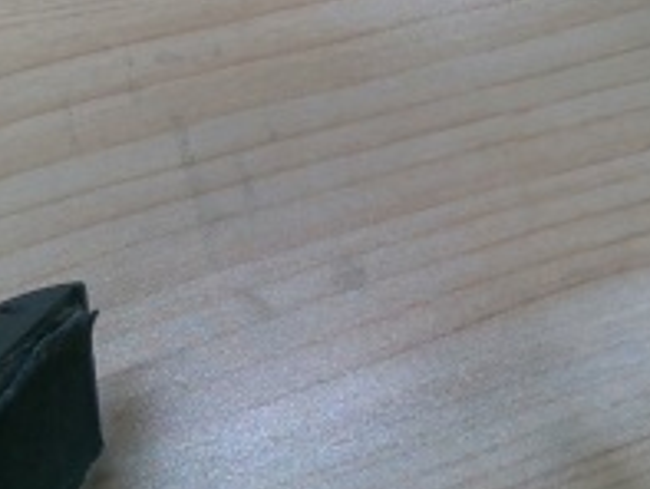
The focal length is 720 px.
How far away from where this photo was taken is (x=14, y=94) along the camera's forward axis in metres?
0.14

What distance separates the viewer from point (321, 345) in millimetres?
117

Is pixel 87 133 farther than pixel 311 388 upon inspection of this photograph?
Yes

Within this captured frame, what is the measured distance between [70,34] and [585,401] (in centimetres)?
11.8

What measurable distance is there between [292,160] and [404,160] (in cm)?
2.1

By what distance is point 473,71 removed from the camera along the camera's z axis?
14.5 cm

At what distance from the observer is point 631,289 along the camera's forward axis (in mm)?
124

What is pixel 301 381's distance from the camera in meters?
0.11

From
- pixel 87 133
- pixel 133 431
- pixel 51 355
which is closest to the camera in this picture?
pixel 51 355

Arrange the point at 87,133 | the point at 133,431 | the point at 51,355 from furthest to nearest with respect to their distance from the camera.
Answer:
the point at 87,133
the point at 133,431
the point at 51,355

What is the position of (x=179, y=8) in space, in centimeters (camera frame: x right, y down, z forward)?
(-3.0, -4.8, 14.9)

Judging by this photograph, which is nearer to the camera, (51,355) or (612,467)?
(51,355)

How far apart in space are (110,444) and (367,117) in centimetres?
7.5

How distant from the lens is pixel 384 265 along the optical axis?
0.12 meters

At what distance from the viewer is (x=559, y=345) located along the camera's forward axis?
0.12 m

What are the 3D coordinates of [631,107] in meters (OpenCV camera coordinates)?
(0.061, -0.027, 0.143)

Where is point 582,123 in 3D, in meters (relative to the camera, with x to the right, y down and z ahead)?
(0.050, -0.023, 0.141)

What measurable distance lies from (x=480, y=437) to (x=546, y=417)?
0.037 feet

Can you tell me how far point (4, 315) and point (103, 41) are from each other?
0.08m

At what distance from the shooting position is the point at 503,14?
15.3 centimetres

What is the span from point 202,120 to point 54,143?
0.03 meters

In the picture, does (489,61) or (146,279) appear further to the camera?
(489,61)

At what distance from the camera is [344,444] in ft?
0.36
